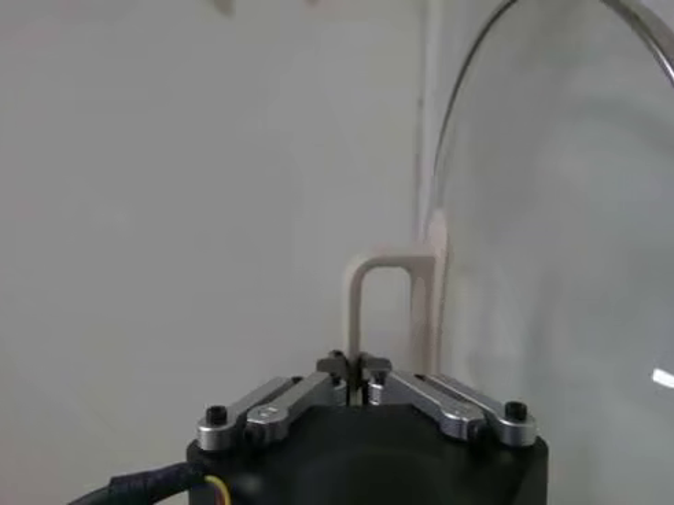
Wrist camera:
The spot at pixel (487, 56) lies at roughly 0.336 meters from the camera.
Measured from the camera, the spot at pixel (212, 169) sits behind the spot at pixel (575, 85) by 0.376 meters.
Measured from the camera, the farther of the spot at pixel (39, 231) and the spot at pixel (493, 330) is the spot at pixel (39, 231).
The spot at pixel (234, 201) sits 0.603 meters from the camera.
